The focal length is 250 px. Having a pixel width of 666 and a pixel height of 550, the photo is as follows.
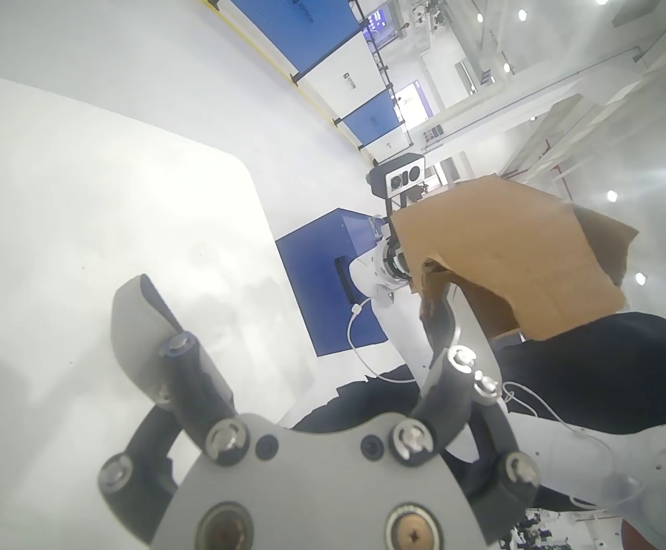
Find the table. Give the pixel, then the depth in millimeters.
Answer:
[103,183], 336 millimeters

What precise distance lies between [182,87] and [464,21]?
20.905ft

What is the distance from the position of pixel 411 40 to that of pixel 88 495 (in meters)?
7.90

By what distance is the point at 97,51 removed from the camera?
1.08 m

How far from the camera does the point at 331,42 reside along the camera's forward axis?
2.96 m

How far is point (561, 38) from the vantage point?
4.04 m

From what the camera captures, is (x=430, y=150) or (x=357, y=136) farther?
(x=430, y=150)

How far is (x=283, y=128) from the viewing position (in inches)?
103.59

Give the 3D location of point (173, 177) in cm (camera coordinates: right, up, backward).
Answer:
(-27.3, 17.6, -44.1)

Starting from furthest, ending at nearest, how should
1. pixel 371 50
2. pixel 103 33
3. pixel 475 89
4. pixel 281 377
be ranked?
pixel 475 89 → pixel 371 50 → pixel 103 33 → pixel 281 377

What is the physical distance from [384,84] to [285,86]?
1.85m

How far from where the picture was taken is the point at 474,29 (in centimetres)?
466.8

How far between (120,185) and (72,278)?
162mm

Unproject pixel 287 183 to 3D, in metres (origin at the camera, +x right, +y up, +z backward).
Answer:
(-0.335, 0.854, -2.322)

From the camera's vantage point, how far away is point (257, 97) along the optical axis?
235.1 cm

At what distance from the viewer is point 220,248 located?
48.5 cm

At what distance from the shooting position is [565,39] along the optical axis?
13.050 ft

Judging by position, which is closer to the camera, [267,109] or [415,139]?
[267,109]
